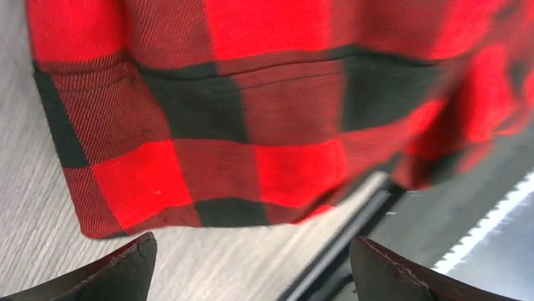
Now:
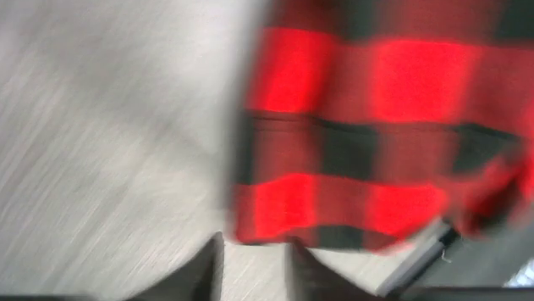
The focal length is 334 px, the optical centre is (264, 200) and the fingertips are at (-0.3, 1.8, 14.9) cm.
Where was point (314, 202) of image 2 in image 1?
[182, 175]
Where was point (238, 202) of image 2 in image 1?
[74, 190]
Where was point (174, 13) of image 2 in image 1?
out of view
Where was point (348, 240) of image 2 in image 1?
[247, 215]
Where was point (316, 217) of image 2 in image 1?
[193, 193]
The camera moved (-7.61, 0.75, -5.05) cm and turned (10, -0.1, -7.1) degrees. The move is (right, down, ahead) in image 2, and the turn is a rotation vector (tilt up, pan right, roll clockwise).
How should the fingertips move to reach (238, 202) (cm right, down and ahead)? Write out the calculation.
Match in image 1: (74, 190)
Lens distortion: small
With the camera's turn undone = (74, 190) rotated by (-10, 0.1, 7.1) degrees = (73, 225)
Disparity in x = 73 - 238 = -165 px
Pixels from centre = 73 - 264 = -191 px
Depth = (focal length · move right - pixels from centre · move ahead) / disparity = (334 · (-7.61) - (-191) · (-5.05)) / (-165) = (-2541.74 - 964.55) / (-165) = -3506.29 / (-165) = 21.3 cm
Right of the camera = (x - centre x) · depth / focal length = (238 - 264) · 21.3 / 334 = -1.7 cm
Down from the camera = (y - centre y) · depth / focal length = (202 - 200) · 21.3 / 334 = 0.1 cm
From the fingertips = (right, down, depth) - fingertips = (-1.7, 0.1, 21.3) - (-0.3, 1.8, 14.9) = (-1.4, -1.7, 6.4) cm
Between the fingers? no
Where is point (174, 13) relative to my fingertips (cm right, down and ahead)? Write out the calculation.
Match in image 1: out of view, so can't triangulate
Depth ≈ 16.6 cm
Right of the camera = (x - centre x) · depth / focal length = (174 - 264) · 16.6 / 334 = -4.5 cm
Down from the camera = (y - centre y) · depth / focal length = (13 - 200) · 16.6 / 334 = -9.3 cm
From the fingertips = (right, down, depth) - fingertips = (-4.5, -9.3, 16.6) - (-0.3, 1.8, 14.9) = (-4.2, -11.1, 1.7) cm
Between the fingers? no
